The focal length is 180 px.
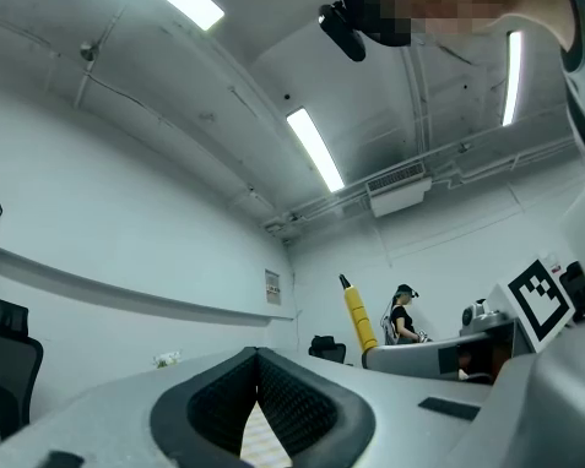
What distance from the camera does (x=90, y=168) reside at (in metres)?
0.98

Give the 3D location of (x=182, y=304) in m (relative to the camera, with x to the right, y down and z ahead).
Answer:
(-1.077, 0.695, 1.524)

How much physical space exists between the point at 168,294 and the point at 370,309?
2.74m

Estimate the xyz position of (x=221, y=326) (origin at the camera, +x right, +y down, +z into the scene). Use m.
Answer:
(-0.792, 1.069, 1.844)

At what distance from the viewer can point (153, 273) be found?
125.9 cm

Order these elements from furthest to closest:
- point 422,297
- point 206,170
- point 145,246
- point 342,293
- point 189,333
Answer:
point 342,293, point 422,297, point 206,170, point 189,333, point 145,246

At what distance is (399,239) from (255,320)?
2561mm

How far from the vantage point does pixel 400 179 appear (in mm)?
2461

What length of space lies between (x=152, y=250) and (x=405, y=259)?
3317mm

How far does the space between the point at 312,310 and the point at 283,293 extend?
1.912ft

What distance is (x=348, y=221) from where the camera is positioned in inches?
134.36

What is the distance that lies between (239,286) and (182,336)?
930 mm

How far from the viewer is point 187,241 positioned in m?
1.71

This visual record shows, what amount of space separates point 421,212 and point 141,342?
13.216ft

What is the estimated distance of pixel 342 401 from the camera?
0.05 m

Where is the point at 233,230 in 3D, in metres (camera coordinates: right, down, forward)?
(-0.810, -0.053, 2.473)

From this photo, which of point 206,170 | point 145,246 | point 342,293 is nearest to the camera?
point 145,246

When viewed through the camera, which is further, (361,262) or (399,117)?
(361,262)

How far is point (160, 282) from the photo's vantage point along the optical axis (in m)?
1.28

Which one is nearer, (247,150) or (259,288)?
(247,150)

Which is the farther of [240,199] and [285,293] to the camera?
[285,293]

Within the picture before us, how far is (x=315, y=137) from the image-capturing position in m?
1.74

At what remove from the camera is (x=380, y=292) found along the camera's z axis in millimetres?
2722
